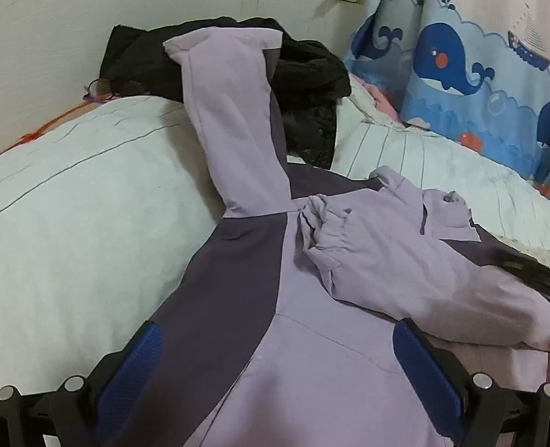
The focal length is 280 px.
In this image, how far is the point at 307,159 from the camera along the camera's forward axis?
0.591 meters

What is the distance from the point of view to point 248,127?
1.109 ft

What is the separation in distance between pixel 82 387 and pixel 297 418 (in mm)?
174

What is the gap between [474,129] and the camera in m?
0.770

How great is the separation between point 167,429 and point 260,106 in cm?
36.5

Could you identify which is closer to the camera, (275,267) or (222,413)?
(222,413)

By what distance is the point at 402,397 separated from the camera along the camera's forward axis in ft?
0.652

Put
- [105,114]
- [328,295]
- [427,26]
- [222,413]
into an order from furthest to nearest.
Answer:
[427,26] → [105,114] → [328,295] → [222,413]

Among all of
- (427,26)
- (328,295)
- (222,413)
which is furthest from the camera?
(427,26)

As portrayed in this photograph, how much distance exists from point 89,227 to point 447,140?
995 mm

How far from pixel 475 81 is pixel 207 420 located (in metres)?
1.097

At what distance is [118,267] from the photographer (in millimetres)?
208

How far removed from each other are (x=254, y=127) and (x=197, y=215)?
13.5cm

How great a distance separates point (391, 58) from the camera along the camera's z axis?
81.8 cm

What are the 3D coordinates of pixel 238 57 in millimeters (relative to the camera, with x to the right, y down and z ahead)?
(-45, -206, 308)

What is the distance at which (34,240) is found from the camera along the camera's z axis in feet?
0.519

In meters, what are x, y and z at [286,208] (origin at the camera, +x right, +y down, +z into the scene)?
(0.014, -0.018, 0.349)

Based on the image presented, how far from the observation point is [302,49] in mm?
541

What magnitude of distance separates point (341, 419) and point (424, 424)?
79 millimetres

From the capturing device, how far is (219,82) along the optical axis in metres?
0.293

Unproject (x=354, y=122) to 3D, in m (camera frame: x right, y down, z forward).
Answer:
(0.212, -0.275, 0.715)

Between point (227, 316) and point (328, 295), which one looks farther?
point (328, 295)

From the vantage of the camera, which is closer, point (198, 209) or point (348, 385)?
point (348, 385)
